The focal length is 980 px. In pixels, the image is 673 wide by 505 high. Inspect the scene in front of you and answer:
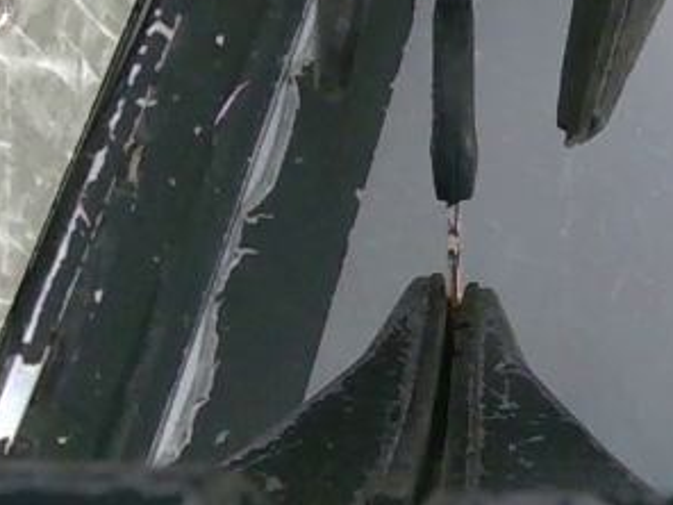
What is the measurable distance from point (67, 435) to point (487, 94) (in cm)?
25.8

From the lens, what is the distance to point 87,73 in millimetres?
399

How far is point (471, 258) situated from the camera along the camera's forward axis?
0.49 meters

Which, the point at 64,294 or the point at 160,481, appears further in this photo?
the point at 64,294

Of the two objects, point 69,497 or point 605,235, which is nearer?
point 69,497

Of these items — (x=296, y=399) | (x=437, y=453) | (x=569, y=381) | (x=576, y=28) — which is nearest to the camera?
(x=437, y=453)

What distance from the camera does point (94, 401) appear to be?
394mm

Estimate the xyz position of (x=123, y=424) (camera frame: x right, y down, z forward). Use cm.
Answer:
(-7.9, 6.5, 39.9)

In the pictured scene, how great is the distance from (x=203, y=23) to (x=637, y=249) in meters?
0.29

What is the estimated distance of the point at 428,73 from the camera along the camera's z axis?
0.48m

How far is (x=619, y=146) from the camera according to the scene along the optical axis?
55.9 cm

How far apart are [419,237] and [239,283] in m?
0.10

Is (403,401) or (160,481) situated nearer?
(160,481)

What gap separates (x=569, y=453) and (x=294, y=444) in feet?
0.08

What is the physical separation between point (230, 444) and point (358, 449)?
33.8 cm

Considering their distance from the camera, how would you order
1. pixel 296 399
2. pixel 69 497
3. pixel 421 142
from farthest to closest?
pixel 421 142, pixel 296 399, pixel 69 497

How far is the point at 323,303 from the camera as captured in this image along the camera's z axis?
44.3cm

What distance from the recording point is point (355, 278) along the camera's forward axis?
453 mm

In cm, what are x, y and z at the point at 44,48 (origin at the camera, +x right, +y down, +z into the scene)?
(-10.9, -7.8, 39.1)

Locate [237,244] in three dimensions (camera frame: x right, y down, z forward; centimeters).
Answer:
(-3.9, -0.4, 42.3)

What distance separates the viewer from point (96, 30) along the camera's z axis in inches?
15.83

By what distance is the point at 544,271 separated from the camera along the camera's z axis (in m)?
0.52

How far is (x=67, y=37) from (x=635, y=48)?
30.6 cm
